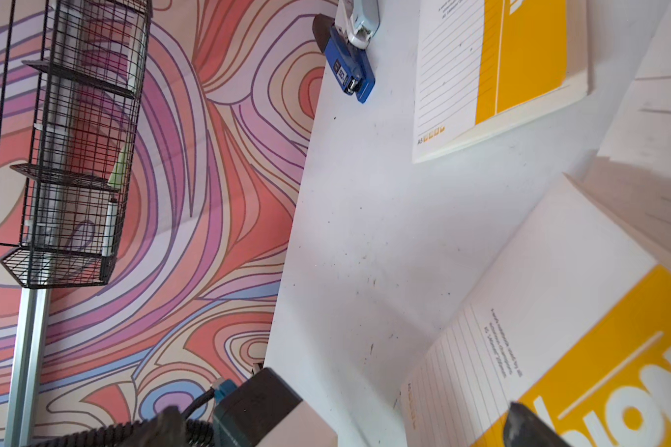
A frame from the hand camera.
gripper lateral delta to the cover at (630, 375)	right: 3.9 inches
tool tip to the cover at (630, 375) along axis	0.8 inches
